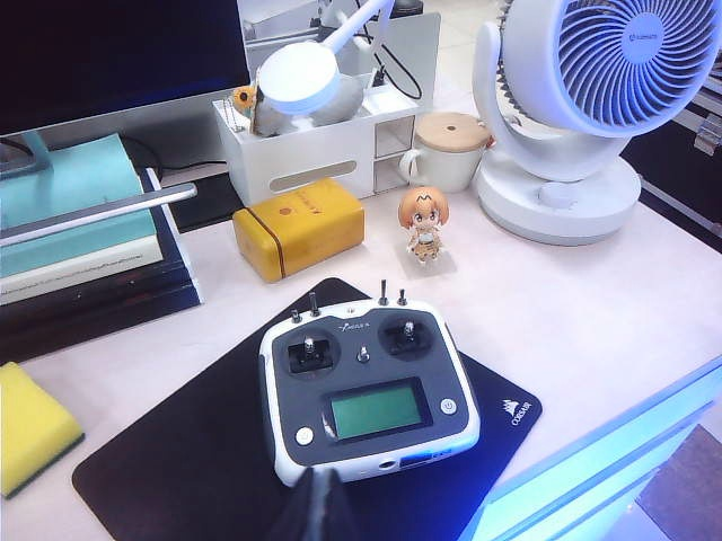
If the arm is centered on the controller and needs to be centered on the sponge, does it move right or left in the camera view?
left

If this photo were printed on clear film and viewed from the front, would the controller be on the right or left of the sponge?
right

